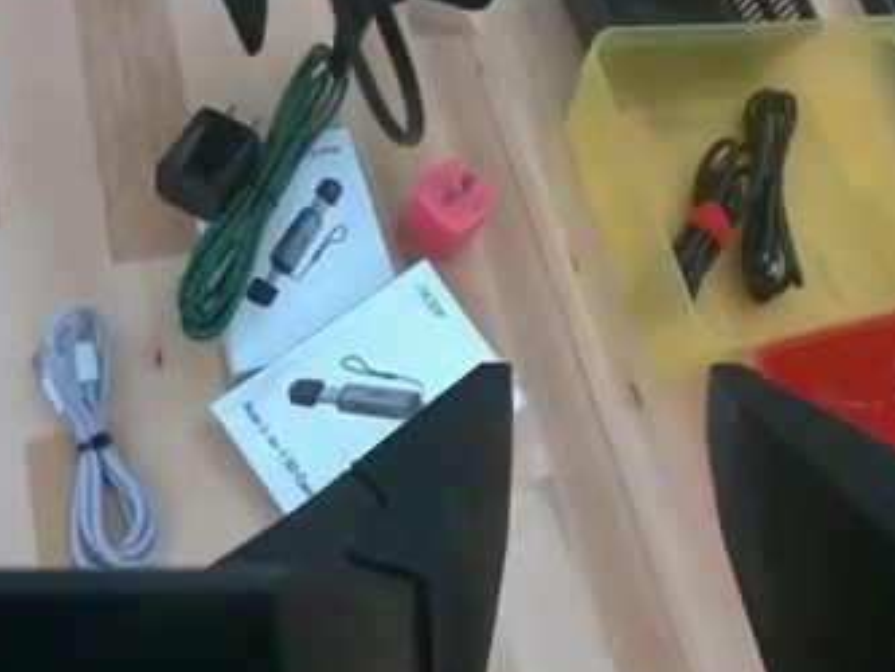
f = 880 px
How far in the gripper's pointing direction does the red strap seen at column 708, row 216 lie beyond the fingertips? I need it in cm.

~36.2cm.

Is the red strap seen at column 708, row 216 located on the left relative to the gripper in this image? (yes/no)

No.

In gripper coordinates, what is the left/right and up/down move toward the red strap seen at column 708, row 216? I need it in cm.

Right: 8.7cm / down: 9.9cm.

